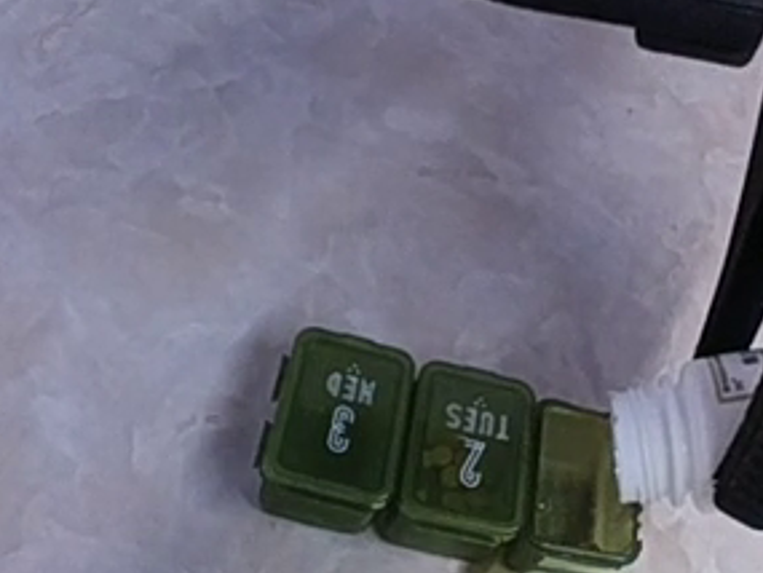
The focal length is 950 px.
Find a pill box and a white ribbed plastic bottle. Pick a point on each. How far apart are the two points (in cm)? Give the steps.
Pill box: pixel (335, 435), depth ≈ 19.9 cm
White ribbed plastic bottle: pixel (673, 427), depth ≈ 18.0 cm
Gap across the image ≈ 6.9 cm
Depth gap = 19.9 − 18.0 = 1.9 cm
Total distance = √(gap across the image² + depth gap²) = √(6.9² + 1.9²) = 7.2 cm
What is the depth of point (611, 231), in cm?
29.4
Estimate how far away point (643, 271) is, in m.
0.285
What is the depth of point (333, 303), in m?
0.252
